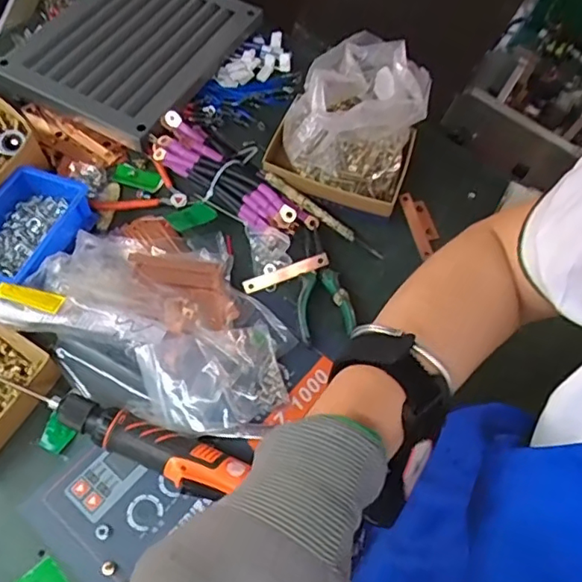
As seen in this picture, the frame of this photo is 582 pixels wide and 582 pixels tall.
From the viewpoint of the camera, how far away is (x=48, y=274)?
1.922 ft

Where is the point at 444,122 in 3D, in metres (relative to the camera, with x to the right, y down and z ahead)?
(0.296, -0.325, 1.102)

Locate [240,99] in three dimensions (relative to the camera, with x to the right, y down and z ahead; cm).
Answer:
(-6.9, -26.2, 78.0)

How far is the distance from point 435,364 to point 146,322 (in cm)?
34.6

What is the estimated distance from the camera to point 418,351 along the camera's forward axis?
293mm

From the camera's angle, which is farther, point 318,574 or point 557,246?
point 557,246

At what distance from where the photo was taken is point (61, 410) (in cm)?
53.9

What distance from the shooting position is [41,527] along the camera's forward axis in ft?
1.740

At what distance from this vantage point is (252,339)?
0.627m

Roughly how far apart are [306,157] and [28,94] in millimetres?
387

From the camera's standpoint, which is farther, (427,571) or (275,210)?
(275,210)

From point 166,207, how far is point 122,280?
139mm

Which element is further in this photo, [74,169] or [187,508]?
[74,169]

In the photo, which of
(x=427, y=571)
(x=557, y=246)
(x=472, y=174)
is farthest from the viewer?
(x=472, y=174)

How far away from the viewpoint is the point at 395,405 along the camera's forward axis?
0.271 m

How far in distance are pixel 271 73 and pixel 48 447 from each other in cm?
57.8

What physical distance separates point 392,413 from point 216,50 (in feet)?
2.602

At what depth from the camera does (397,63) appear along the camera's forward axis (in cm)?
66.6

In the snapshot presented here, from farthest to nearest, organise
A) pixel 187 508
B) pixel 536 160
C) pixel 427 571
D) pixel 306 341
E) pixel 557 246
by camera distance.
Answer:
pixel 536 160
pixel 306 341
pixel 187 508
pixel 427 571
pixel 557 246

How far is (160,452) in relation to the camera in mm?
524

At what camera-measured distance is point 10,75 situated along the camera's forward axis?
2.458 ft

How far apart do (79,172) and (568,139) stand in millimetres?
873

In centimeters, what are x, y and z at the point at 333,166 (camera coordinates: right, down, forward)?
(5.0, -14.9, 68.3)
